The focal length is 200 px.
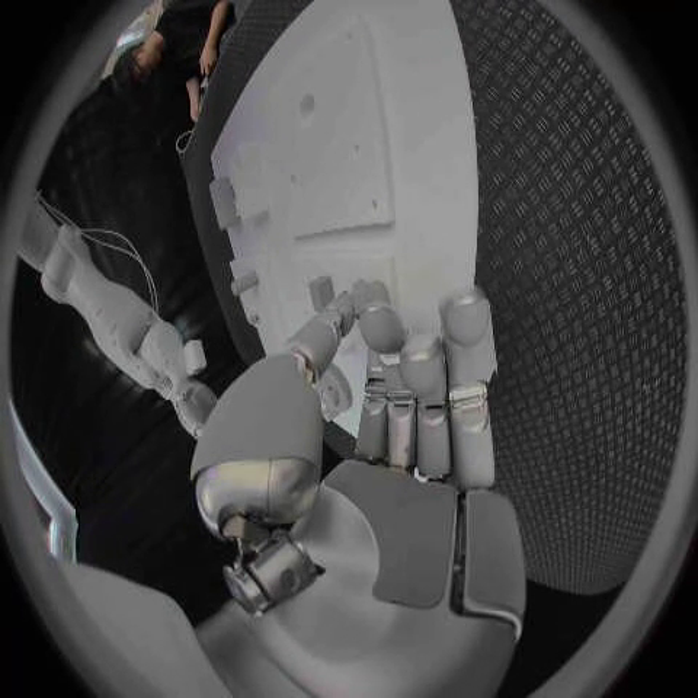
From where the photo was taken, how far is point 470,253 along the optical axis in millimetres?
95

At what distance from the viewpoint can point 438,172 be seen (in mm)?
86

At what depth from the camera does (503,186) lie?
7.1cm

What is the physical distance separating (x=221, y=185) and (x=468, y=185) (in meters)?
0.290

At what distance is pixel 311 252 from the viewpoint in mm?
173

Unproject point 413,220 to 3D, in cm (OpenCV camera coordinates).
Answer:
(3.7, -6.3, 10.7)

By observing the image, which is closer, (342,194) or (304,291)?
(342,194)

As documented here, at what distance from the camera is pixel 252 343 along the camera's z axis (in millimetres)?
482

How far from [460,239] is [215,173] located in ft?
1.186

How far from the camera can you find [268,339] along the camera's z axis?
325 millimetres

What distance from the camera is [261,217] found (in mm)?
201

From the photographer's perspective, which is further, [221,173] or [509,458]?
[221,173]

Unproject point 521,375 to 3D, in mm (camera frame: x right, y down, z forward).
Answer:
(112, 14, 103)

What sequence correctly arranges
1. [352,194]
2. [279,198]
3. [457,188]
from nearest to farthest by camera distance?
[457,188] < [352,194] < [279,198]

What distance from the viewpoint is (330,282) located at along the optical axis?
161mm

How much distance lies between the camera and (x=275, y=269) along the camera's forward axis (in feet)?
0.740

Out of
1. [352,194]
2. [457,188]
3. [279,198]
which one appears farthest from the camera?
[279,198]

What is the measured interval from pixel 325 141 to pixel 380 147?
1.80 inches

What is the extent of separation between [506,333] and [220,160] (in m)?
0.387

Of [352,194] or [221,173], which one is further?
[221,173]

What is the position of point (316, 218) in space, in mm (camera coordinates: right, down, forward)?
(-30, -84, 144)

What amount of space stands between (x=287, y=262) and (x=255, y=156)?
0.340ft

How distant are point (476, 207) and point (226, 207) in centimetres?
28.7
